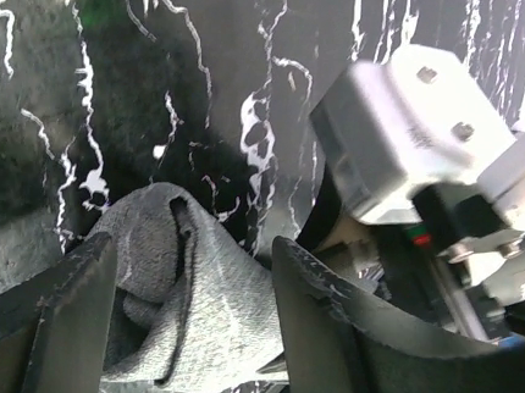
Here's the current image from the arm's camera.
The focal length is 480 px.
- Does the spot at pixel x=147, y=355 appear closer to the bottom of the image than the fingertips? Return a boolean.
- True
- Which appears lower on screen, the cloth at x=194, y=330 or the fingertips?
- The cloth at x=194, y=330
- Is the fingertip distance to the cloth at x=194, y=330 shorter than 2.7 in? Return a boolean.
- True
